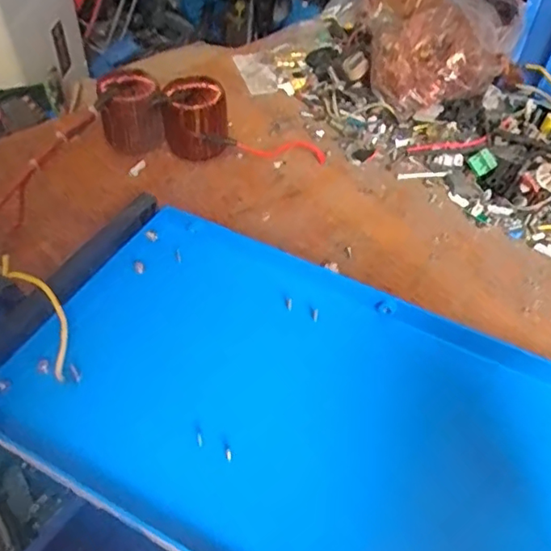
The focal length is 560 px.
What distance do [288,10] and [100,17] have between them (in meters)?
0.609

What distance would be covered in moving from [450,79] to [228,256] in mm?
344

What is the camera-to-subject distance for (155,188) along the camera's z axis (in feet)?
1.902

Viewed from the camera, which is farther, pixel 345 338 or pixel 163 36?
pixel 163 36

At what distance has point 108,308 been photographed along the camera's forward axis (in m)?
0.402

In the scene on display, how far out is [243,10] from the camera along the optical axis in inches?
61.16

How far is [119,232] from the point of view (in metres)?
0.410

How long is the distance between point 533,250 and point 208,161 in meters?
0.339

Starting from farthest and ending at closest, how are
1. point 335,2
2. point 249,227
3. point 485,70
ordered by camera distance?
point 335,2 > point 485,70 > point 249,227

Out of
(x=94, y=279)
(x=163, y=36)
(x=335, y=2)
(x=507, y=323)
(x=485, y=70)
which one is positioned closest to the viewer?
(x=94, y=279)

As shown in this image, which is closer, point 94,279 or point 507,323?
point 94,279

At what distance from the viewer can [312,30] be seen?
798 mm

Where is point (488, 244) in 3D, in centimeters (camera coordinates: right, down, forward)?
(20.1, -2.9, 52.5)

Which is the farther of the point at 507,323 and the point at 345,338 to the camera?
the point at 507,323

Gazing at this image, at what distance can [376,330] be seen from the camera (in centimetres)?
38.8

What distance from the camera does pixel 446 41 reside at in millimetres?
598

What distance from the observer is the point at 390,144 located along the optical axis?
0.620 metres

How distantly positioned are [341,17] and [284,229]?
1.559ft

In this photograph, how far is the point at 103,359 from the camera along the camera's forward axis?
0.407m

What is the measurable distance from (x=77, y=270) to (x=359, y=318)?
20.0 centimetres

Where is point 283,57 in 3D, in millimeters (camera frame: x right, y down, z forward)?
(10, -293, 752)

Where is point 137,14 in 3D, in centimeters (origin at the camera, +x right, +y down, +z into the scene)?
(-44.3, -83.9, 179.9)

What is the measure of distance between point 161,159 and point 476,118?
13.50 inches
